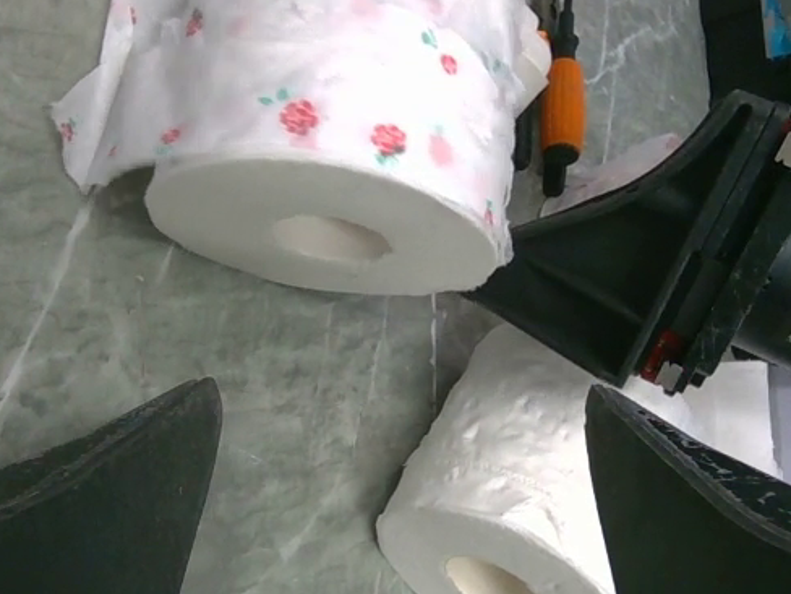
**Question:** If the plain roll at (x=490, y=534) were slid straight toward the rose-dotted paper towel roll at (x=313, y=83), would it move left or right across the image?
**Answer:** left

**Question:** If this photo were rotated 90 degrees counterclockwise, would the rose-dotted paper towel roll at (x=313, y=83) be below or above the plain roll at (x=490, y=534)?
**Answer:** below

